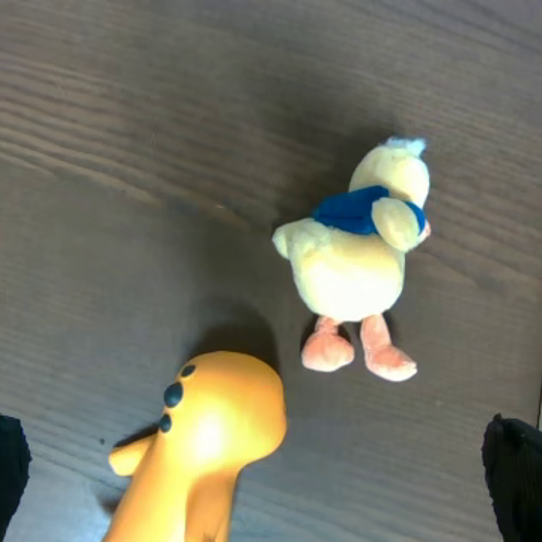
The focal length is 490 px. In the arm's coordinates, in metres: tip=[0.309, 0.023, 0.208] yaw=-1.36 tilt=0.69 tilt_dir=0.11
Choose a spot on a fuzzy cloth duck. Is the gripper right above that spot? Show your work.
Fuzzy cloth duck: at (357, 258)
Spot straight below the gripper: (221, 408)
Offset right in the image ≈ 0.072 m
Offset up in the image ≈ 0.080 m
Image right, in the arm's axes = (cos(yaw), sin(yaw)) = (cos(-1.36), sin(-1.36)) = (0.209, -0.978)
Image up, in the arm's axes = (-sin(yaw), cos(yaw)) = (0.978, 0.209)
Move = offset right × image right + offset up × image up = 0.072 × (0.209, -0.978) + 0.080 × (0.978, 0.209) = (0.093, -0.054) m
New position = tip + move = (0.309, 0.023) + (0.093, -0.054) = (0.402, -0.031) m
Length of the move = √(0.093² + (-0.054)²) = 0.108 m
Lined up (within 0.02 m)? 0.108 ≥ 0.02, so no
